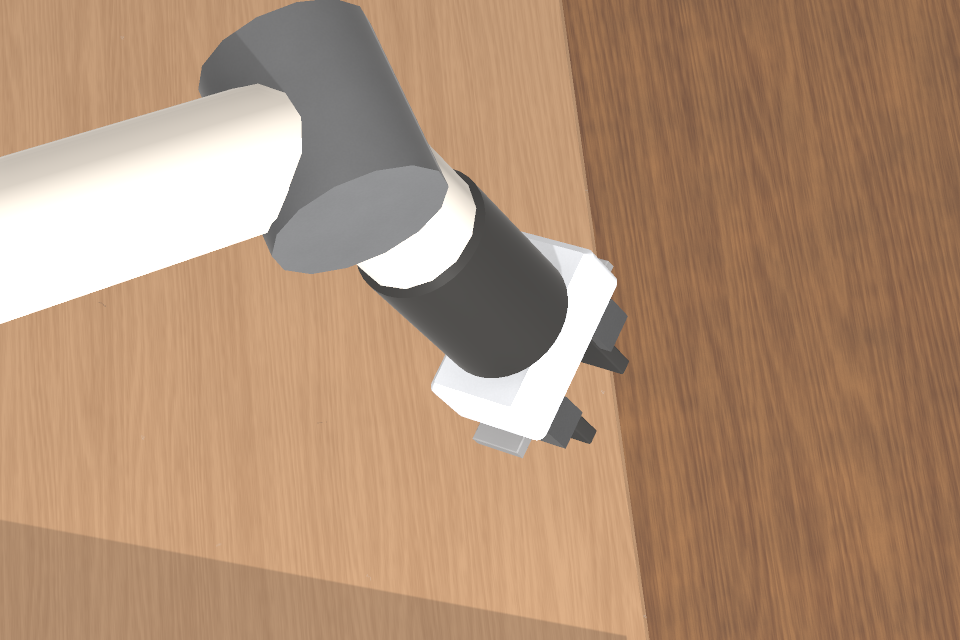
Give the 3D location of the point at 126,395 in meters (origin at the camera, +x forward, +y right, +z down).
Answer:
(1.332, -0.197, 0.042)

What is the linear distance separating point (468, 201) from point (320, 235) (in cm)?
7.8

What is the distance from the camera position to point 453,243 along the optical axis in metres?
0.874

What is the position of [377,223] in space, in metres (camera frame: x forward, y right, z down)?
(0.833, -0.036, -0.034)

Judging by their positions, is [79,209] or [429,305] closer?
[79,209]

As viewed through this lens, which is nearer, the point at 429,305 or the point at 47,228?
the point at 47,228

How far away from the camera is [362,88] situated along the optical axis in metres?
0.815

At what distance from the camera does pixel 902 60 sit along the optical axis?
2.132 metres

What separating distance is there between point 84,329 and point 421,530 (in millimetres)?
225

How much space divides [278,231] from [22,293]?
9.9 cm

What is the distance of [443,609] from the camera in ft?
4.205

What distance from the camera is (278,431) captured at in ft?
4.341

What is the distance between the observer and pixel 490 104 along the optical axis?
1405mm

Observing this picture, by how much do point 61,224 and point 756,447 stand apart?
51.01 inches

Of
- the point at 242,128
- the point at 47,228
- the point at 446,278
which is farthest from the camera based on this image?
the point at 446,278

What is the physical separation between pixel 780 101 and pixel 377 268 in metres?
1.291

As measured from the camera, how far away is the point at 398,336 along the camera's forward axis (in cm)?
134.6

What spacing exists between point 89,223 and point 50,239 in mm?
15

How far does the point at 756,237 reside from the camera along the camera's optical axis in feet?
6.767

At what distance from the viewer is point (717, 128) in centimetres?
210.6

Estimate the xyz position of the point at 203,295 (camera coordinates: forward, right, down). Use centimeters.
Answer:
(135.7, -15.7, -1.4)

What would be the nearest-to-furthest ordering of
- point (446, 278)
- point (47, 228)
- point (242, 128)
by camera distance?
point (47, 228) → point (242, 128) → point (446, 278)

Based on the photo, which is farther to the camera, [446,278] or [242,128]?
[446,278]
